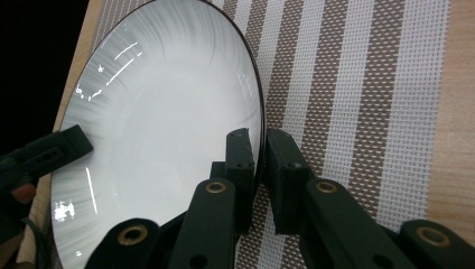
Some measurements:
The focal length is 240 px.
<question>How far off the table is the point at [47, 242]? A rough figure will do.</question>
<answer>0.00 metres</answer>
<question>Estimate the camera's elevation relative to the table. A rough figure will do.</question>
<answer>0.11 metres</answer>
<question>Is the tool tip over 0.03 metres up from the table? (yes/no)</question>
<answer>no</answer>
